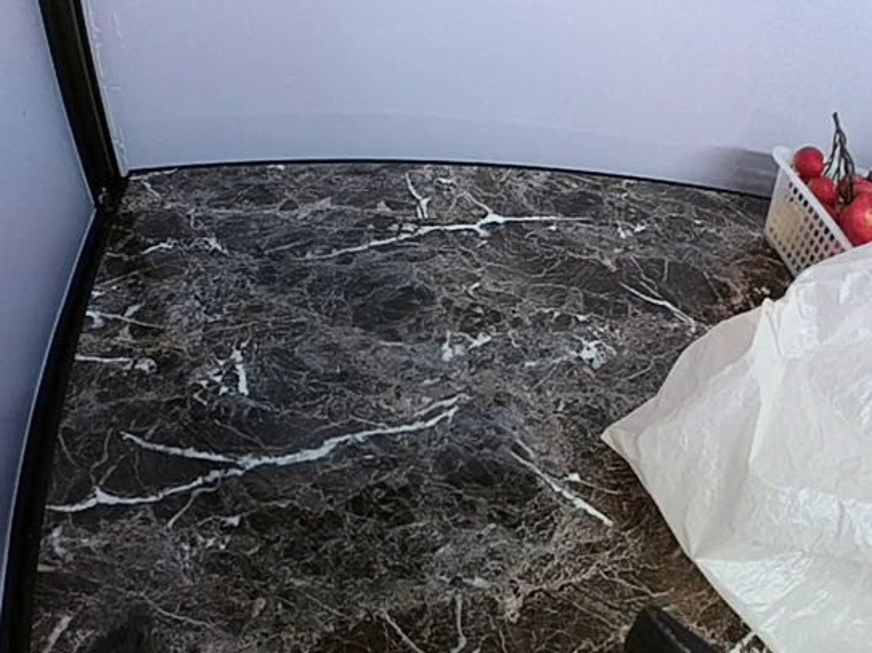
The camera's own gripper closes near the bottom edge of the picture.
In a straight line, how far is the plastic bag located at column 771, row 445 from the fingertips? (in centimeters) Round it. Tell me briefly. Roughly 26 centimetres.
